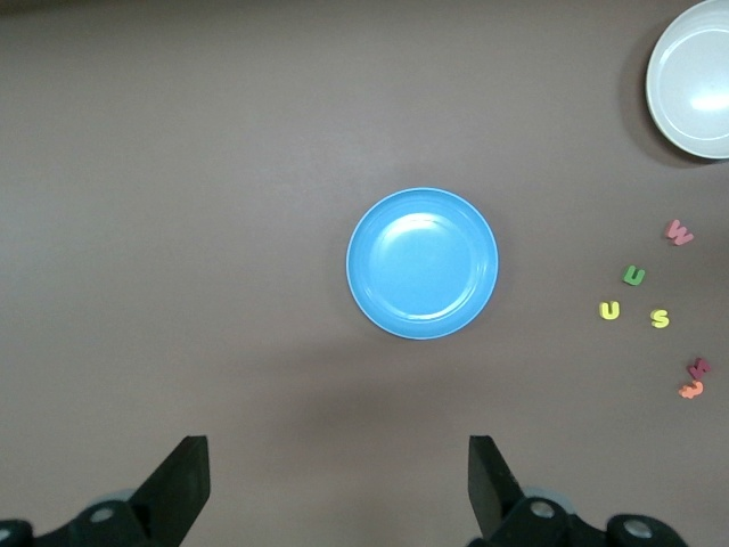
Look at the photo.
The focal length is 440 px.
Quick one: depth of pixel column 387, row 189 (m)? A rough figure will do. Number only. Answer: 0.59
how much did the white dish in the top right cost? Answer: I can't tell its price from a photo.
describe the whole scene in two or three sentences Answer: A blue plate sits near the middle of a plain grey-brown surface, and a white dish is partly cut off at the top right. Several small colourful pieces, some shaped like letters, are scattered on the right side. Two black gripper fingers reach in from the bottom edge.
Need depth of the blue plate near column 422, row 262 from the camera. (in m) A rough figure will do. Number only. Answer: 0.59
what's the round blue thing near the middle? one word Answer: Plate
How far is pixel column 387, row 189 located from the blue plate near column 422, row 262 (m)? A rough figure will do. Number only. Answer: 0.11
